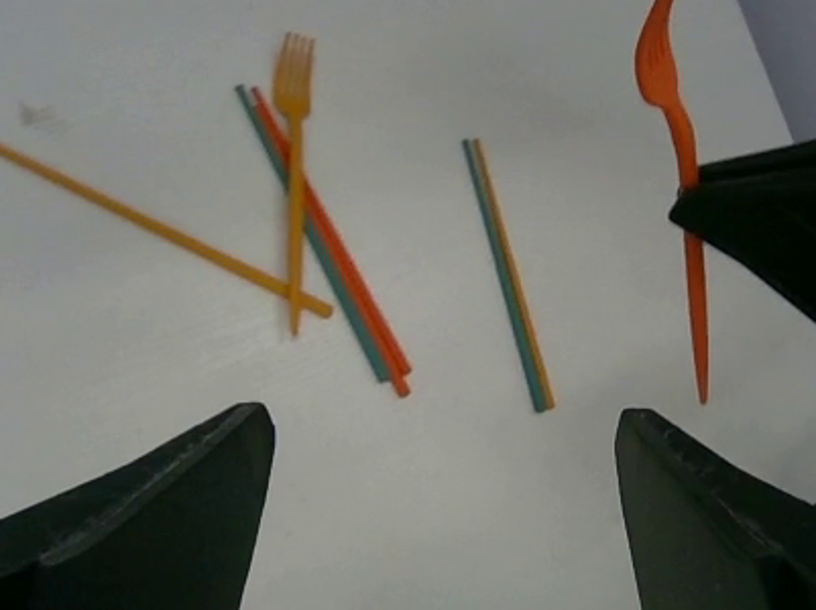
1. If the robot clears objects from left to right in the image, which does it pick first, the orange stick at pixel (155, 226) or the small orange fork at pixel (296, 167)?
the orange stick
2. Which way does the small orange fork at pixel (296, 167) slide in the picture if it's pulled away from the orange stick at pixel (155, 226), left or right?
right
